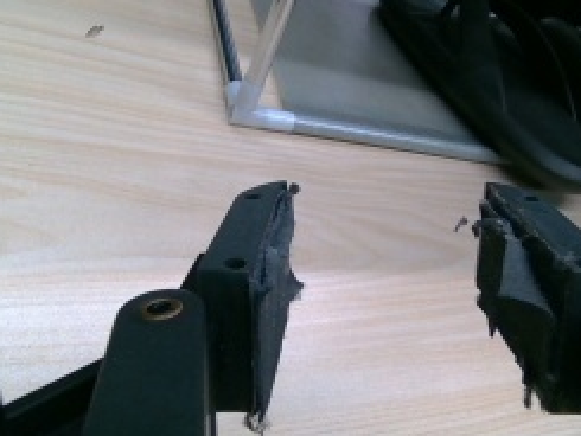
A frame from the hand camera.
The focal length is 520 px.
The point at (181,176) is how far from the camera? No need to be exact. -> Roughly 24 cm
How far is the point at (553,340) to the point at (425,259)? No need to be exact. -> Roughly 19 cm
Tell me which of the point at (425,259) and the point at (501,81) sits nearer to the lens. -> The point at (425,259)
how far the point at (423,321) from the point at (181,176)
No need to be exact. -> Roughly 13 cm
